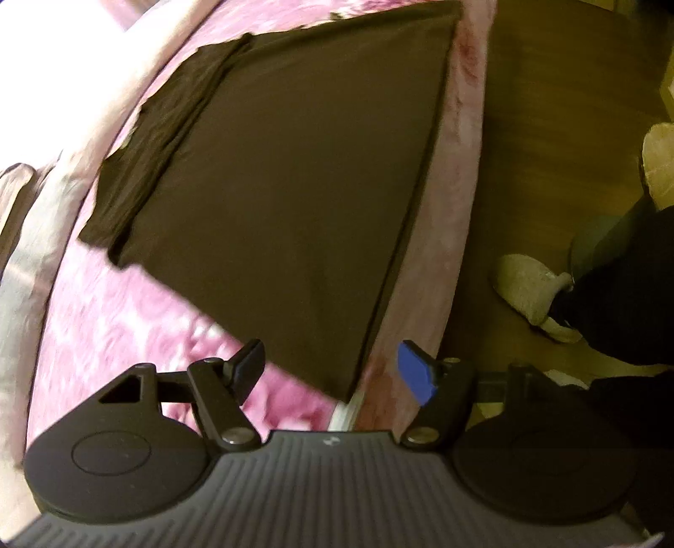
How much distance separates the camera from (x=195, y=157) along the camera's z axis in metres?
0.376

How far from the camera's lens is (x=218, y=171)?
335 mm

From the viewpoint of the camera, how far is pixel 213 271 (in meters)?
0.281

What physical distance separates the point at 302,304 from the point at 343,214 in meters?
0.076

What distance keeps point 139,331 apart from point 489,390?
1.202 feet

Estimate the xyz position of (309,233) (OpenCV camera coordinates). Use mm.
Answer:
(-21, -35, 249)

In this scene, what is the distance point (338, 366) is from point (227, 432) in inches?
5.82

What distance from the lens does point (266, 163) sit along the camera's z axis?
0.984ft

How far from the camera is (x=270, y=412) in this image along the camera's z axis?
0.728ft

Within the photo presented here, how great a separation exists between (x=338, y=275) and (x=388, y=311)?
0.044 metres

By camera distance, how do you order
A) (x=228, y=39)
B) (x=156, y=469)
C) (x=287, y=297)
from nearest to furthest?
(x=156, y=469)
(x=287, y=297)
(x=228, y=39)

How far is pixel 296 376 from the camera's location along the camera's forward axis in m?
0.216

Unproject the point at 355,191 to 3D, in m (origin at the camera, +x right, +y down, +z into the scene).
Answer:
(0.015, -0.068, 0.245)

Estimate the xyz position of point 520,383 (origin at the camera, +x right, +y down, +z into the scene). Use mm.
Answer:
(56, 33, 81)

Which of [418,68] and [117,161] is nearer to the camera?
[418,68]

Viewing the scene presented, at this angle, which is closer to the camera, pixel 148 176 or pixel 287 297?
pixel 287 297

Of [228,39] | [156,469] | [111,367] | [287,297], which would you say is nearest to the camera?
[156,469]

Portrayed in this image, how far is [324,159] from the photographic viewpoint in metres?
0.269

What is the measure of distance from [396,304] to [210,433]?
0.172m

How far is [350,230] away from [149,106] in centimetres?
63.7

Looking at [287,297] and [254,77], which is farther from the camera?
[254,77]

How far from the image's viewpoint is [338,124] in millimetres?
277

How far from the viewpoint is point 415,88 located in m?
0.257
